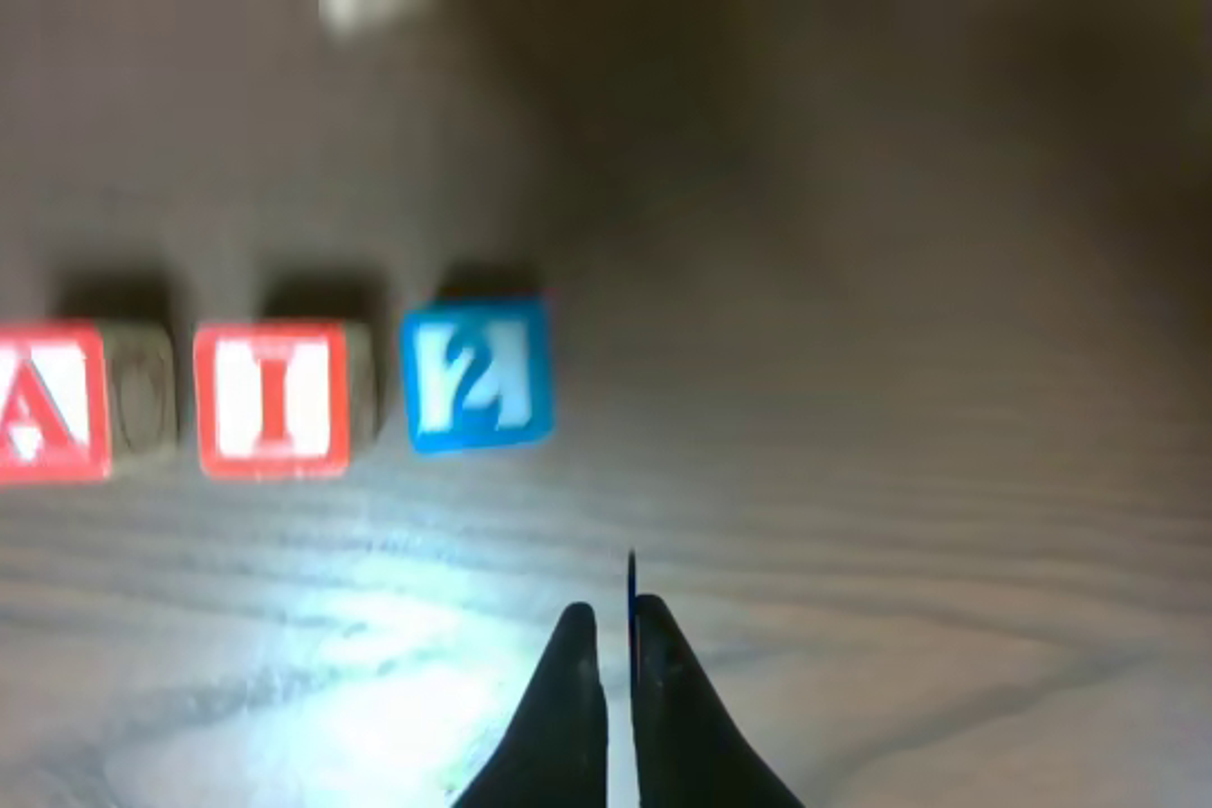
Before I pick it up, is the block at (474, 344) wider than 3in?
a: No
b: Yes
a: No
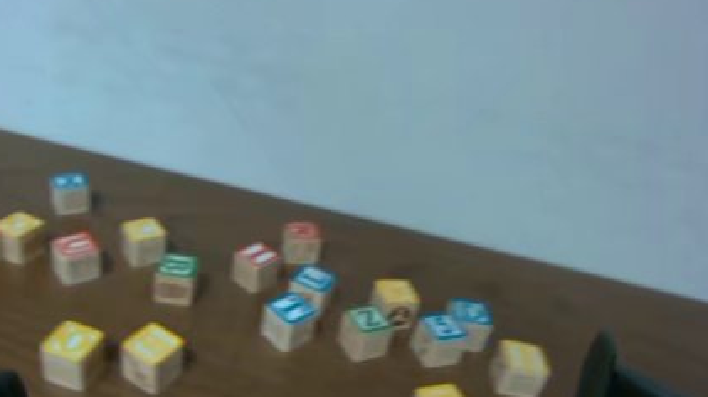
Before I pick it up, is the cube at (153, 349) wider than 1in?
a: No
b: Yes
b: Yes
